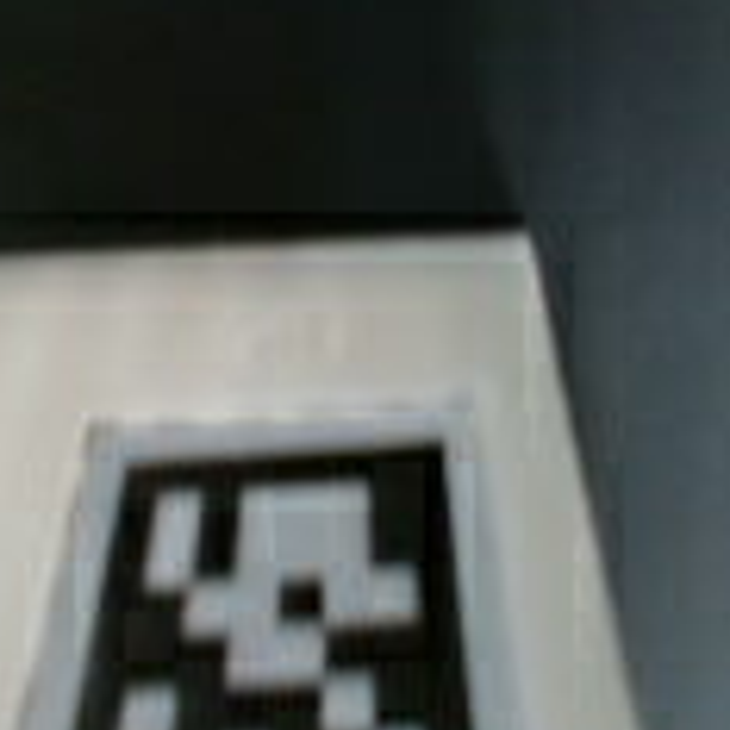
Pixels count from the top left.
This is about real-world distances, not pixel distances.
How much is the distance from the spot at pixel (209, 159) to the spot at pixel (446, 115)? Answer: Roughly 1.8 centimeters
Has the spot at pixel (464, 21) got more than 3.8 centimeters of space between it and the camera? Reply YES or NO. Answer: YES
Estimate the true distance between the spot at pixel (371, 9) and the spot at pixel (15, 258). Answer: Roughly 3.0 centimeters
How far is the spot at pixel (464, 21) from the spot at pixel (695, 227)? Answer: Roughly 2.0 centimeters
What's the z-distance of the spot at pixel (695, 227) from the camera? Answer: Roughly 7.5 centimeters
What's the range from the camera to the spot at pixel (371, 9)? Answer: Roughly 7.1 centimeters
